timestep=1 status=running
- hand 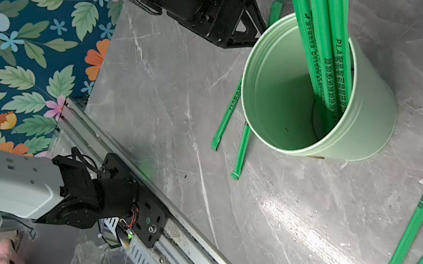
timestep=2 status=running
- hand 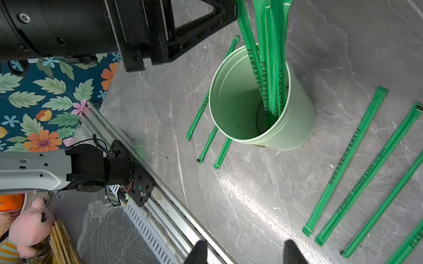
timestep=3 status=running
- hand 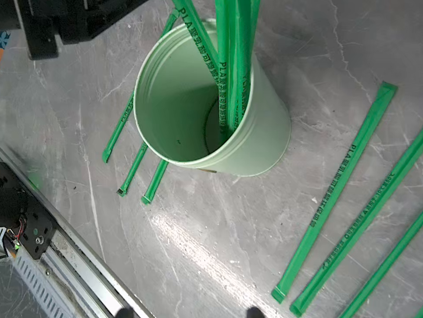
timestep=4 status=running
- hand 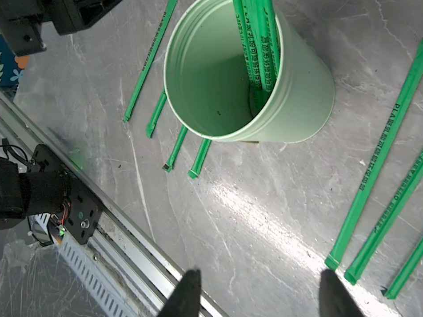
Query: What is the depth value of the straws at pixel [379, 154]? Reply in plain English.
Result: Looking through the camera, the straws at pixel [379, 154] is about 28.3 cm away.
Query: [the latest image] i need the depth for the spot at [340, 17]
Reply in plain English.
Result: The z-distance from the camera to the spot at [340, 17] is 30.2 cm.
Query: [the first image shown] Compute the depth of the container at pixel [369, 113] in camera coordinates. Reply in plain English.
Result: In camera coordinates, the container at pixel [369, 113] has a depth of 22.7 cm.
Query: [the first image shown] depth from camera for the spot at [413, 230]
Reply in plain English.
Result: The range from the camera to the spot at [413, 230] is 27.5 cm.
